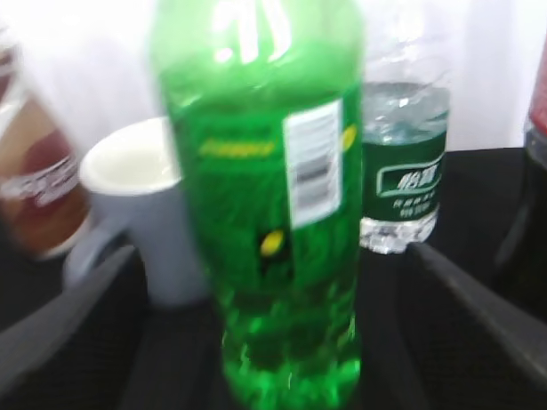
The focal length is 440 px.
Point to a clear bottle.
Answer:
(402, 168)

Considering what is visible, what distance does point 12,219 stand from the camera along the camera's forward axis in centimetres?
25.9

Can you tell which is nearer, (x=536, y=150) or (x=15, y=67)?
(x=536, y=150)

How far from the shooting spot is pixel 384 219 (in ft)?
0.780

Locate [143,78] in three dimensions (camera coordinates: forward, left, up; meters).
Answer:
(0.332, 0.099, 0.096)

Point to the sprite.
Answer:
(266,213)

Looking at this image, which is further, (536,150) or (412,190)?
(412,190)

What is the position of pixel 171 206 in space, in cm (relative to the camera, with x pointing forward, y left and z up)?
(19.2, 4.5, -0.1)

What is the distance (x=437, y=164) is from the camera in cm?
22.8

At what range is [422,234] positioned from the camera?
0.245 m

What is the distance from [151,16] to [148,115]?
7.7cm

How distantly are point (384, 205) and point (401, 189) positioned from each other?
1.3cm

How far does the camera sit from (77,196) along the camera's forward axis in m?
0.276

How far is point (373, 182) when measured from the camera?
228 mm

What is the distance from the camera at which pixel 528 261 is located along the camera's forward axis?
0.182 metres

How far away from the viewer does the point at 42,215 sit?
0.261 meters

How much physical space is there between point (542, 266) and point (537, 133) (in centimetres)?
5.5

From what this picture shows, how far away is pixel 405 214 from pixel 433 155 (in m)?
0.035
